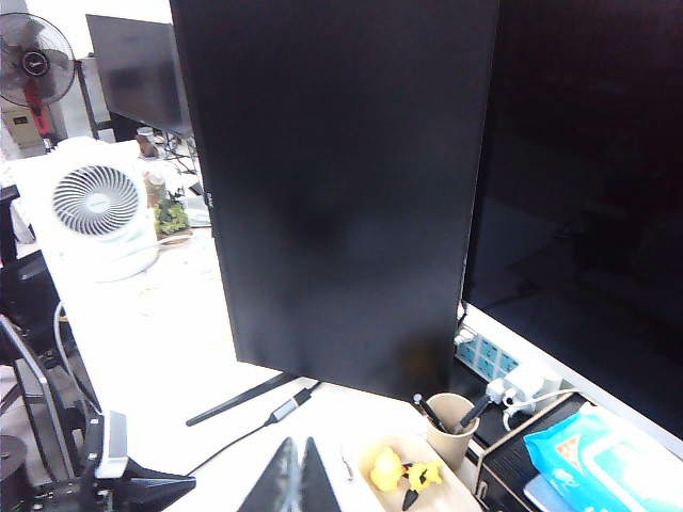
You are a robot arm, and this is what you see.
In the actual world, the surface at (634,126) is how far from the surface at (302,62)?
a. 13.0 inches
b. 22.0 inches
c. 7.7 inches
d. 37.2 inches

a

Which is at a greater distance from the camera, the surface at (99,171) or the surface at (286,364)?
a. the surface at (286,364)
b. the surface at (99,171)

b

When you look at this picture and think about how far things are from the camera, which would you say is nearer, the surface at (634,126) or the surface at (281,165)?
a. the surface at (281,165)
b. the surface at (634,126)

b

